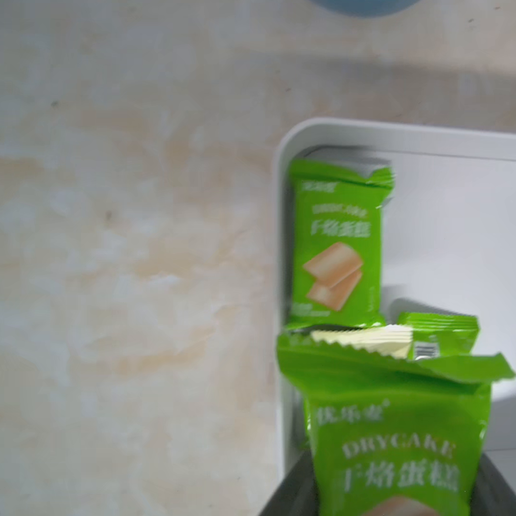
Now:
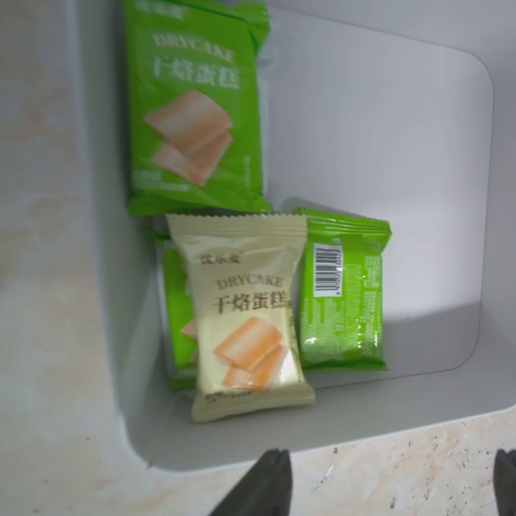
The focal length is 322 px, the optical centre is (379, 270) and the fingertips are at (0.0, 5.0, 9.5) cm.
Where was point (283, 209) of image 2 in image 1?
[392, 312]
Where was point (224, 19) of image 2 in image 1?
[362, 188]
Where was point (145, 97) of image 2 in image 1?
[304, 249]
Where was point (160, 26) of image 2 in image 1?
[318, 199]
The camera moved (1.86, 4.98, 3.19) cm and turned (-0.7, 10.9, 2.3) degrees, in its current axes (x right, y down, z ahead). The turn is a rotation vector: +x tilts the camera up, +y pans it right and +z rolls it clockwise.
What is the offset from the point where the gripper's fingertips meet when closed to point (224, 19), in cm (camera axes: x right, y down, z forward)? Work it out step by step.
In image 1: (362, 188)
Lens distortion: small
Corrected for the turn = (362, 188) rotated by (0.7, -10.9, -2.3) degrees = (296, 183)
Parallax in y = 183 - 19 = 164 px
Pixels from centre = 183 - 270 = -87 px
Depth = (focal length · move down - pixels from centre · move ahead) / parallax = (322 · 4.98 - (-87) · 3.19) / 164 = (1603.56 - (-277.53)) / 164 = 1881.09 / 164 = 11.5 cm
Right of the camera ≈ -5.6 cm
Down from the camera ≈ -8.4 cm
Offset = (right, down, depth) - fingertips = (-5.6, -8.4, 11.5) - (0.0, 5.0, 9.5) = (-5.6, -13.4, 2.0) cm
Between the fingers? no
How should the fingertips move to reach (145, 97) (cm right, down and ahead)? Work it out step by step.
In image 1: (304, 249)
Lens distortion: small
Corrected for the turn = (304, 249) rotated by (0.7, -10.9, -2.3) degrees = (235, 248)
Parallax in y = 248 - 97 = 151 px
Pixels from centre = 248 - 270 = -22 px
Depth = (focal length · move down - pixels from centre · move ahead) / parallax = (322 · 4.98 - (-22) · 3.19) / 151 = (1603.56 - (-70.18)) / 151 = 1673.74 / 151 = 11.1 cm
Right of the camera ≈ -8.1 cm
Down from the camera ≈ -5.6 cm
Offset = (right, down, depth) - fingertips = (-8.1, -5.6, 11.1) - (0.0, 5.0, 9.5) = (-8.1, -10.6, 1.6) cm
Between the fingers? no
